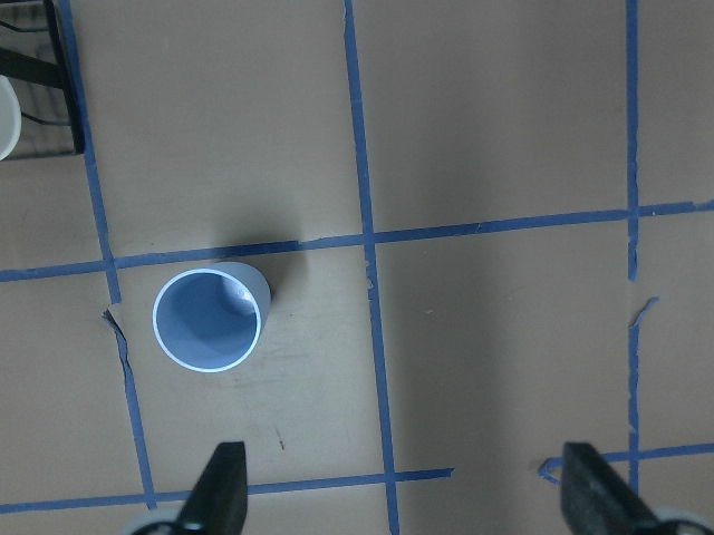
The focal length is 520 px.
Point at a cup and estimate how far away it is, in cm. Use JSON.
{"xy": [209, 317], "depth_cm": 46.1}
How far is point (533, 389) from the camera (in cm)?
49.7
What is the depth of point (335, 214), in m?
0.47
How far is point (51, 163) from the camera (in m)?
0.46
